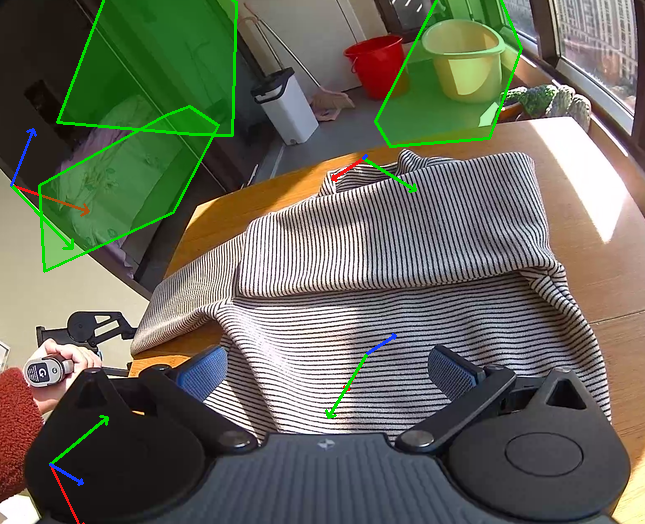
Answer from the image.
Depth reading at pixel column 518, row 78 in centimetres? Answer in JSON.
{"result_cm": 109.8}
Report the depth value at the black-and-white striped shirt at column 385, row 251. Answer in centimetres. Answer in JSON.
{"result_cm": 24.2}
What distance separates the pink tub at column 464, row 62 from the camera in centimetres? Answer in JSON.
{"result_cm": 103.8}
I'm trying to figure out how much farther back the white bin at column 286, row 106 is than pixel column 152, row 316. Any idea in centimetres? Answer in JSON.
{"result_cm": 106.4}
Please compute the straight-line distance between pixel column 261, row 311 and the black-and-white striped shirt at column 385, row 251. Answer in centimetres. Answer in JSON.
{"result_cm": 12.1}
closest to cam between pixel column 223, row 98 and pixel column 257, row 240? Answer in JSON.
{"result": "pixel column 257, row 240"}
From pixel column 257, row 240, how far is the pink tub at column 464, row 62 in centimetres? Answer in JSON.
{"result_cm": 131.1}
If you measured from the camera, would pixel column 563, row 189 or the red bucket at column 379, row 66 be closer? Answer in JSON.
{"result": "pixel column 563, row 189"}
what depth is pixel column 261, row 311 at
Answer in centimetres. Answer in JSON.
{"result_cm": 27.3}
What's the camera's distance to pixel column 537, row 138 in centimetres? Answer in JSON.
{"result_cm": 26.6}
